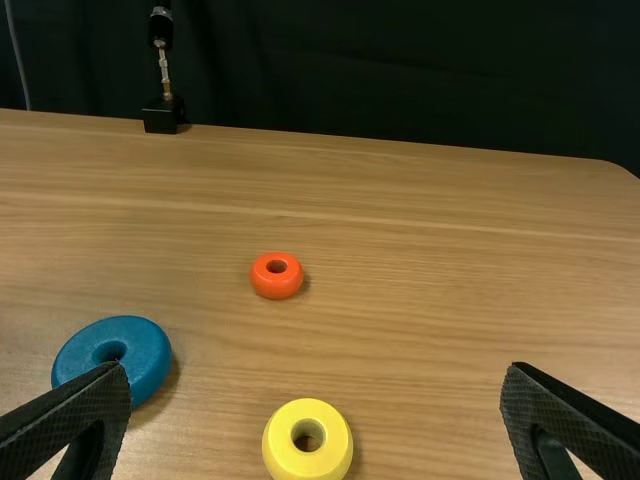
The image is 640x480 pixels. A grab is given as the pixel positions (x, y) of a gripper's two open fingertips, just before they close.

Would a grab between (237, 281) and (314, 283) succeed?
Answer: Yes

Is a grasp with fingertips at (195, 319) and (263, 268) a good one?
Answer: No

